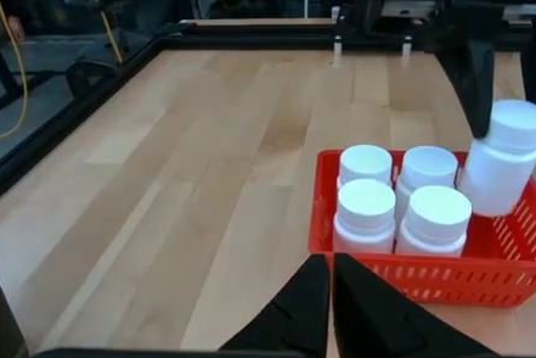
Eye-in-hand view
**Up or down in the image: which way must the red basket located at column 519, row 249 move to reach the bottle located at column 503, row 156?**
up

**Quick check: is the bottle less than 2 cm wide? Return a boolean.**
False

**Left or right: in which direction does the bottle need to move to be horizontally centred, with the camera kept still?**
left

